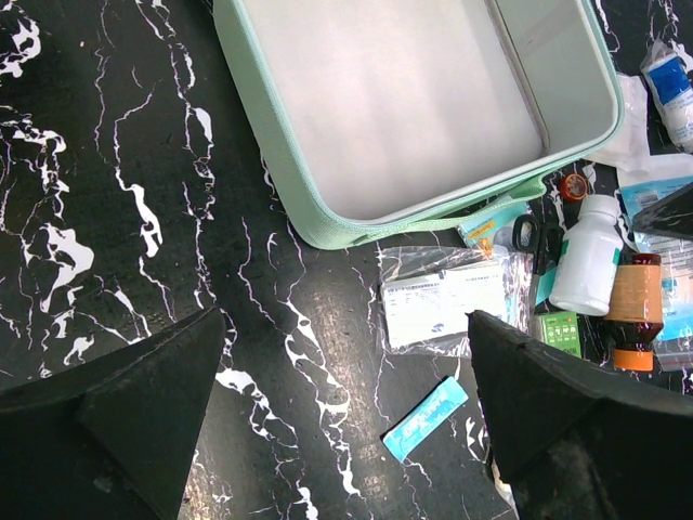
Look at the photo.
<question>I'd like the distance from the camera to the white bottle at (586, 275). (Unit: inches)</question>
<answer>Approximately 13.3 in.</answer>
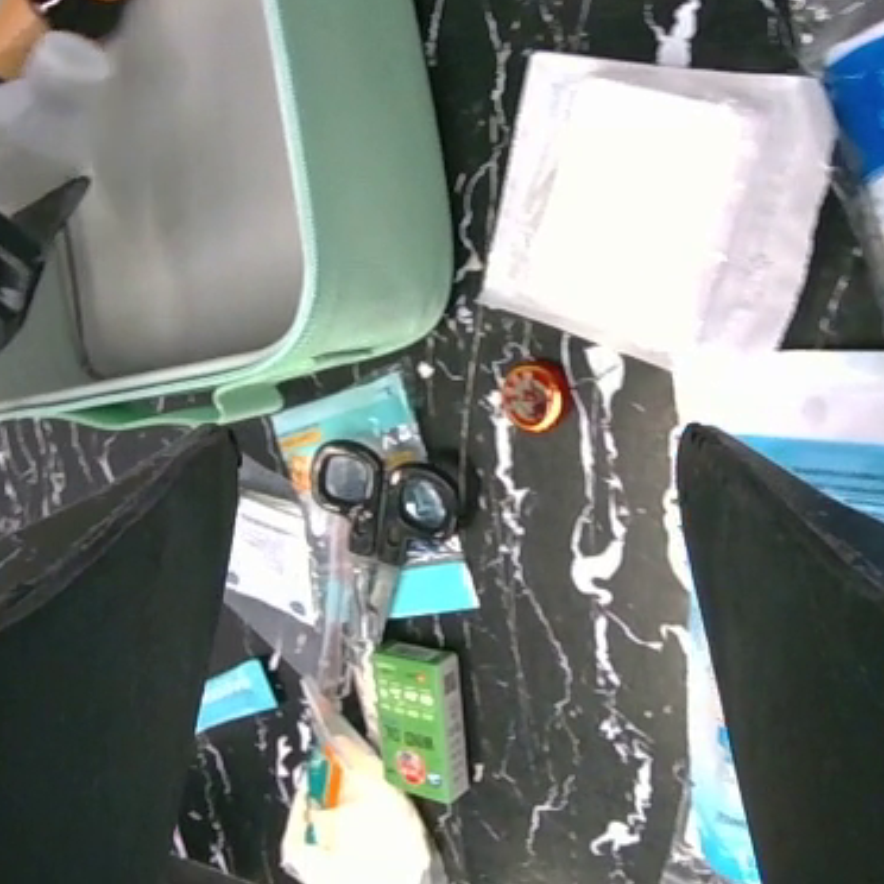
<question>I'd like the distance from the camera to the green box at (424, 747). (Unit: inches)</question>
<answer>Approximately 14.6 in.</answer>
